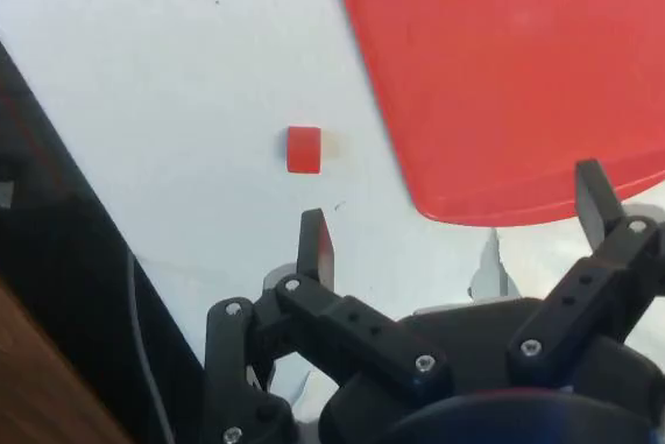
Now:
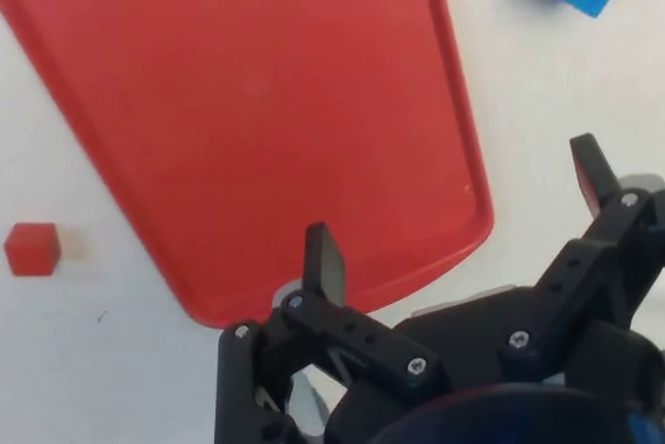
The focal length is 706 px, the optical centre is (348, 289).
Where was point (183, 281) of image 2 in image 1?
[416, 180]
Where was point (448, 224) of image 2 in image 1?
[662, 142]
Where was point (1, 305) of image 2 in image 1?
[262, 192]
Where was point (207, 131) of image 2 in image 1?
[472, 56]
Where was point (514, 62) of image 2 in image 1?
out of view
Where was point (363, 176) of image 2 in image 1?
[598, 99]
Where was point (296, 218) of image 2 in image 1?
[527, 132]
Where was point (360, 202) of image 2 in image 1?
[588, 120]
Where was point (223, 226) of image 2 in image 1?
[462, 136]
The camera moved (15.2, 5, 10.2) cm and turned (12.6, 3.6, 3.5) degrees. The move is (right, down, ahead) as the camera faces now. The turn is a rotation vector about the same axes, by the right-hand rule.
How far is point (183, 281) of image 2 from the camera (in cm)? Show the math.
Same point in image 1: (416, 180)
Lens distortion: small
Without the rotation = (416, 180) rotated by (-12.6, -3.6, -3.5) degrees = (369, 334)
Parallax in x = 369 - 183 = 186 px
Pixels from centre = 369 - 348 = 21 px
Depth = (focal length * move right - pixels from centre * move ahead) / parallax = (706 * 15.2 - 21 * 10.2) / 186 = (10731.2 - 214.2) / 186 = 10517 / 186 = 56.5 cm
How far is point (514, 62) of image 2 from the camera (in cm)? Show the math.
Same point in image 1: out of view, so can't triangulate
Estimated depth: about 48.2 cm
